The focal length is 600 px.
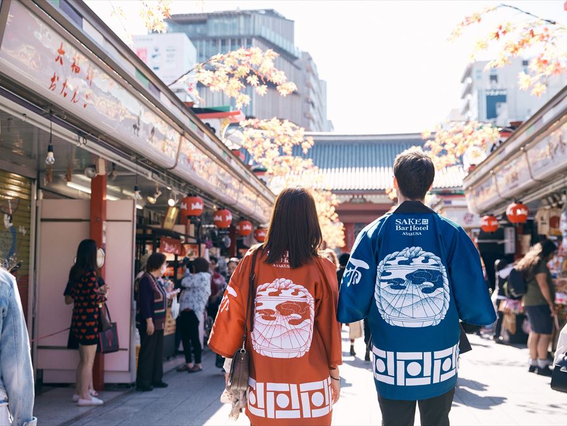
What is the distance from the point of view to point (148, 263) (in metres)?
8.02

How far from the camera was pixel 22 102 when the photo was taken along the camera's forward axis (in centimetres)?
481

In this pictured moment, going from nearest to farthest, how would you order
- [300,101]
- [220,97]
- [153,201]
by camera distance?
1. [153,201]
2. [220,97]
3. [300,101]

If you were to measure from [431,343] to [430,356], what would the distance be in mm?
64

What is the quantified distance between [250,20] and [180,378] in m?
46.0

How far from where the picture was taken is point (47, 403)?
7062 mm

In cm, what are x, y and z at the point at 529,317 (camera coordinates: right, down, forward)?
(368, 156, 888)

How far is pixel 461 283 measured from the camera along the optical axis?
10.8 ft

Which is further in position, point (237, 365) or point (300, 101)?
point (300, 101)

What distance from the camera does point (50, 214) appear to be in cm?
809

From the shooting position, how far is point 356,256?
3402 millimetres

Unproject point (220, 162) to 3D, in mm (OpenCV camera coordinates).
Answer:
(-1150, -919, 10965)

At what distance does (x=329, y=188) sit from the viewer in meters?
28.2

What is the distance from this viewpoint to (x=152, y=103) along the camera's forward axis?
23.0ft

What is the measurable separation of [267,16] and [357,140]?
854 inches

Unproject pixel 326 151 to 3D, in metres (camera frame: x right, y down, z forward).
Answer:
(2.50, -3.62, 35.02)

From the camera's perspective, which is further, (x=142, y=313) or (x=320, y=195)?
(x=320, y=195)

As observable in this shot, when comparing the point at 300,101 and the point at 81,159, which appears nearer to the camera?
the point at 81,159

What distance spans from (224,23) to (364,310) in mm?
51040

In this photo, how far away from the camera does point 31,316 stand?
791 centimetres

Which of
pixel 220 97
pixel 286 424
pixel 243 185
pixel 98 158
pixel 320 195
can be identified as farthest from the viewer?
pixel 220 97

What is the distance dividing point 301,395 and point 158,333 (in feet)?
17.3

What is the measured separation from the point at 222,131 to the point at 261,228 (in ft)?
21.3
